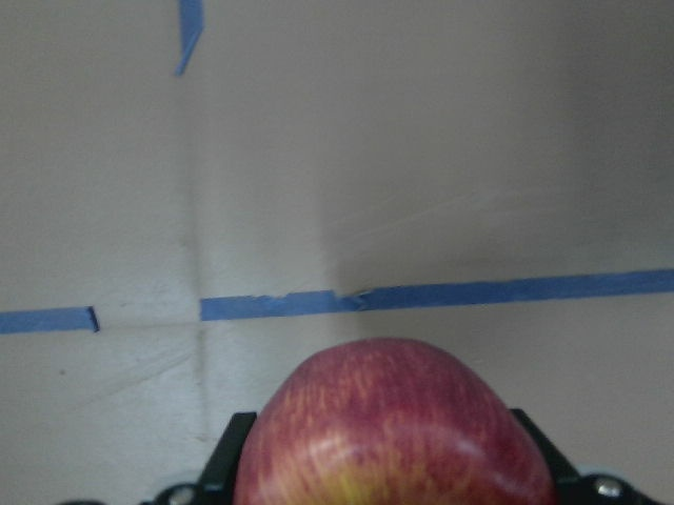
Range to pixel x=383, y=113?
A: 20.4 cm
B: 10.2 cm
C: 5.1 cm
A
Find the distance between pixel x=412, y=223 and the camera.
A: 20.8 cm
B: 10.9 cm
A
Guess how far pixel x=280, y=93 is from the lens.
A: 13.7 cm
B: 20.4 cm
B
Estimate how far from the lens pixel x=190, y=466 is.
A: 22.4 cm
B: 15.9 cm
A
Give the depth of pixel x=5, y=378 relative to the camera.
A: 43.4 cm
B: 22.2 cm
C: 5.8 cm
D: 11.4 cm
B
